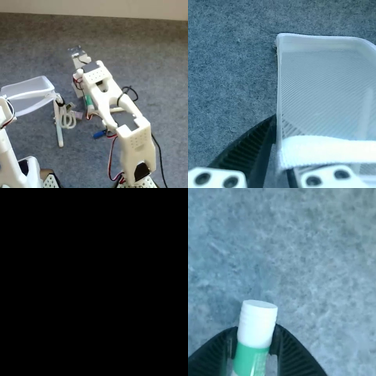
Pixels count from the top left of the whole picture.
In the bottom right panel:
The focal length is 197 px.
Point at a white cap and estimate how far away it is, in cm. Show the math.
Pixel: (256, 315)
Edges: (239, 320), (273, 327)
Span in the image = √((273 − 239)² + (327 − 320)²) = 35 px
True span ≈ 2.0 cm
Distance = focal length × true span ÷ span in the image = 197 × 2.0 ÷ 35 = 11.3 cm
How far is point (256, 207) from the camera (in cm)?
12.0
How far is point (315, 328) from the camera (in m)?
0.137
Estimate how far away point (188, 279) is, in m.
0.131
